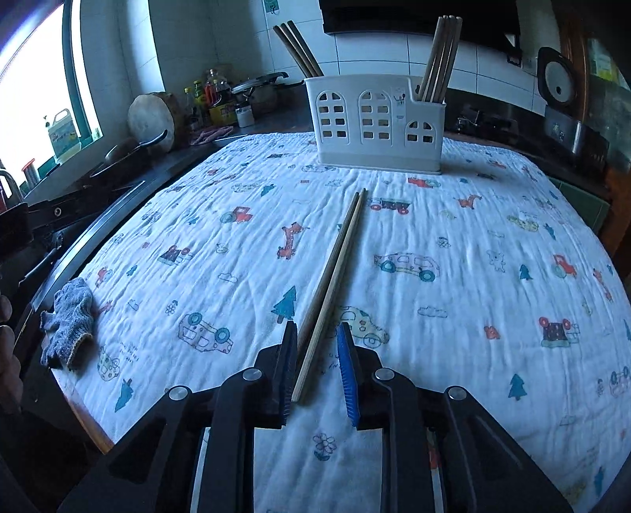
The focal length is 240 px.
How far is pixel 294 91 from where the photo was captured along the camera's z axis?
965 millimetres

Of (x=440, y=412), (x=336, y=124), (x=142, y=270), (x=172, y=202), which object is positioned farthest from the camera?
(x=172, y=202)

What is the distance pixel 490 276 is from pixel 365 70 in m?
1.133

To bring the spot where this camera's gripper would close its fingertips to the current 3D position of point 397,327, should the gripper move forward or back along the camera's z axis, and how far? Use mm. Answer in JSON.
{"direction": "forward", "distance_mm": 20}

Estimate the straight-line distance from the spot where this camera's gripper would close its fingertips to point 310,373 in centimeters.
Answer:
2.6

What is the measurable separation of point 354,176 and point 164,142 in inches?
33.96

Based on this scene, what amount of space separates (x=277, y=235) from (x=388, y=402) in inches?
7.75

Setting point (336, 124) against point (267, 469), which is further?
point (336, 124)

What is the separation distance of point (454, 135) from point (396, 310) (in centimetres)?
58.3

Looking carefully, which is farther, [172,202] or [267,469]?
[172,202]

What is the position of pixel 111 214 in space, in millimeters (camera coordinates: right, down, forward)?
(-521, -140, 453)

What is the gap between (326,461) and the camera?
97 mm

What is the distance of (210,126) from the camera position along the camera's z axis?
2.689ft

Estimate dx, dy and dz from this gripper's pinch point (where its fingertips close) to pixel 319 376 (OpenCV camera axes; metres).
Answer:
(0.002, 0.027, 0.005)

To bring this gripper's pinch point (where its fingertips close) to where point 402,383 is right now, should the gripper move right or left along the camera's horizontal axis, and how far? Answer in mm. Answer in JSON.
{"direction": "right", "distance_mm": 28}

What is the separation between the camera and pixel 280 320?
0.548 ft

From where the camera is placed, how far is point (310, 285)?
185mm

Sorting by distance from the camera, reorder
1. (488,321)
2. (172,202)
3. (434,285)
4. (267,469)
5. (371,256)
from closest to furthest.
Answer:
(267,469), (488,321), (434,285), (371,256), (172,202)

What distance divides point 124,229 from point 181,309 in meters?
0.270

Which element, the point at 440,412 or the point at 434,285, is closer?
the point at 440,412

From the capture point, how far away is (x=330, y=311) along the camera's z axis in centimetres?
16.4

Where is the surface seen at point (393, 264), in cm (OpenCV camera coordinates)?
(6.4, -0.4, 18.8)

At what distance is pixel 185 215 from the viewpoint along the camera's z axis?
0.305m

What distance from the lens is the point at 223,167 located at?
436 millimetres

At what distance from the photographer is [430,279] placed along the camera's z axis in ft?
0.568

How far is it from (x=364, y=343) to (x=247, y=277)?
11.2 centimetres

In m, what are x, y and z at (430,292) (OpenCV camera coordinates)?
(0.085, 0.017, 0.164)
